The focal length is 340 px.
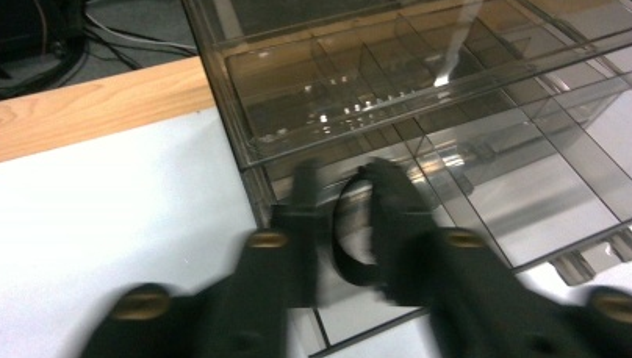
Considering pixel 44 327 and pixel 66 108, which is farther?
pixel 66 108

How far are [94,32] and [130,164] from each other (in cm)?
152.8

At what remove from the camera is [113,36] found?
4.572ft

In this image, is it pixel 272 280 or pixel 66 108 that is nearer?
pixel 272 280

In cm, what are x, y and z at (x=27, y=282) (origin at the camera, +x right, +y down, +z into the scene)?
(-17.6, 6.3, 20.4)

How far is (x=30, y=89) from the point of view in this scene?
116.8 cm

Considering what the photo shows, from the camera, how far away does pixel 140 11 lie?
4.898 feet

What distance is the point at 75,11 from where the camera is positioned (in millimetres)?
1344

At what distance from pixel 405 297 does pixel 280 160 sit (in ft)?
0.219

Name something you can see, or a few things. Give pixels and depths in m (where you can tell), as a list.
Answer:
- white tabletop (99,222): 0.225 m
- smoked clear plastic organizer box (452,105)

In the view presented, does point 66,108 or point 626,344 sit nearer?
point 626,344

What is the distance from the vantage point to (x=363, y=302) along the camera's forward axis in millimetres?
201

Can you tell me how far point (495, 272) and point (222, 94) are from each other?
12.0 cm

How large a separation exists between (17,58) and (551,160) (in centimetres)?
163.8

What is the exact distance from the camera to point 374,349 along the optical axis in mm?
188

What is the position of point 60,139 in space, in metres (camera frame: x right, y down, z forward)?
(-0.219, -0.034, 0.286)

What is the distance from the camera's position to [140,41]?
138.4 cm

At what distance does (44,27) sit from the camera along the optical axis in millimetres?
1127
